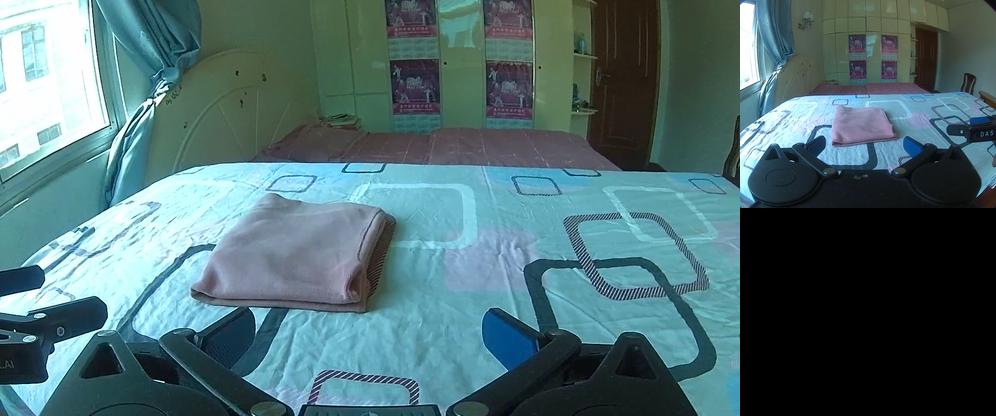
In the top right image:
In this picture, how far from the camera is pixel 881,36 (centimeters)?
235 centimeters.
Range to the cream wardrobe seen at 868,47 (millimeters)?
2459 millimeters.
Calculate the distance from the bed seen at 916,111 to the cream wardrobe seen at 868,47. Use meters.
2.30 meters.
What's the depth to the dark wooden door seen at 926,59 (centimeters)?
303 centimeters.
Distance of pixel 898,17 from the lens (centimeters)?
213 centimeters.
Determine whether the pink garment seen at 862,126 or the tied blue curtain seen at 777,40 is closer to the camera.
The pink garment.
